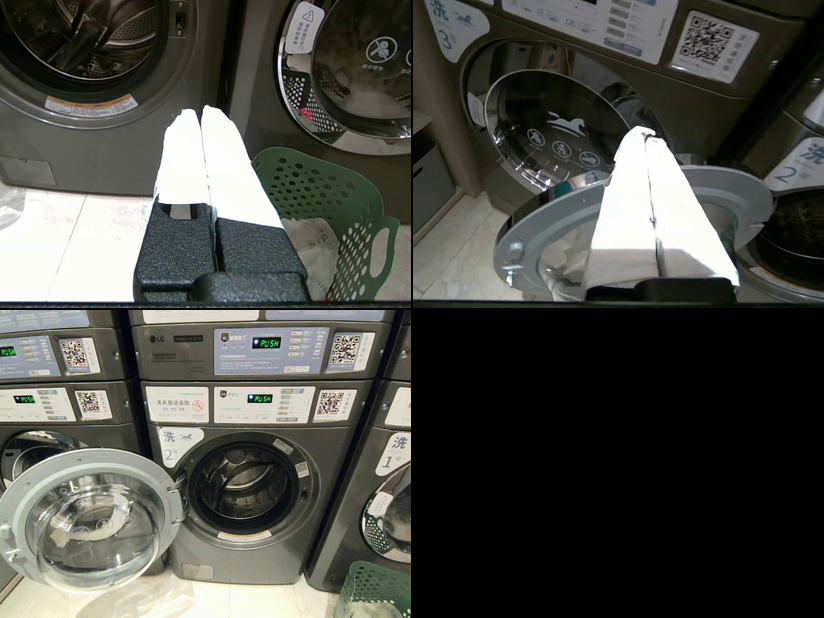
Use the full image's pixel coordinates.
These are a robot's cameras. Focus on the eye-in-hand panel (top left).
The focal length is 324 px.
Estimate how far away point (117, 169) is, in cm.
96.1
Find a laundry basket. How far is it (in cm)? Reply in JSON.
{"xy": [325, 204], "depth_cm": 80.1}
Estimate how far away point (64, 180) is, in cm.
100.9
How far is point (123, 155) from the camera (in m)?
0.922
